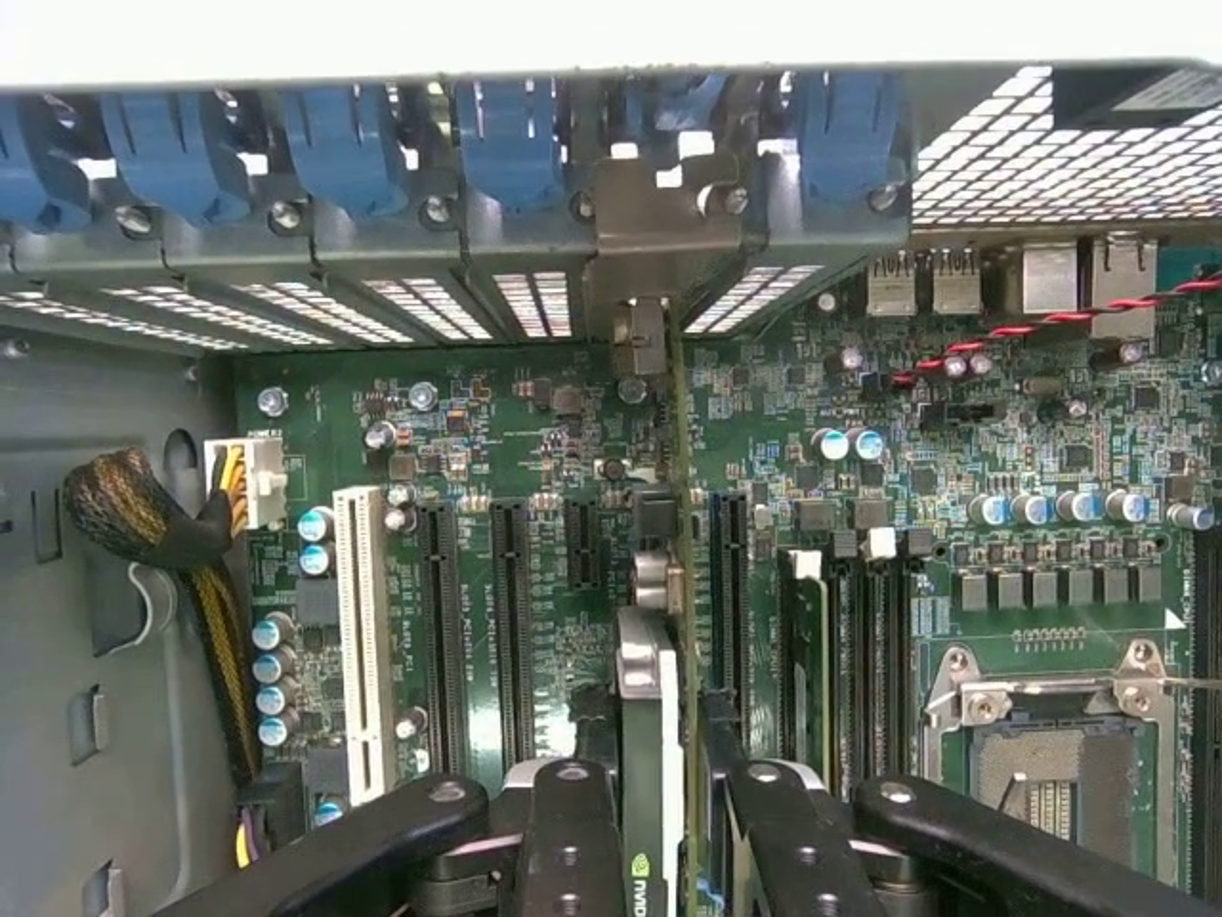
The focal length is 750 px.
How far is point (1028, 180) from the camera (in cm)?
14.5
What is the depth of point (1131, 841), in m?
0.223
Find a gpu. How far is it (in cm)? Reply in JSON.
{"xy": [650, 707], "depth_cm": 14.3}
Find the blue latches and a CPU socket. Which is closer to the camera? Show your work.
Blue latches: at (506, 144), depth ≈ 8.9 cm
CPU socket: at (1051, 757), depth ≈ 22.0 cm
Depths: 8.9 < 22.0
Closer: blue latches
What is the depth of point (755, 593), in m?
0.217
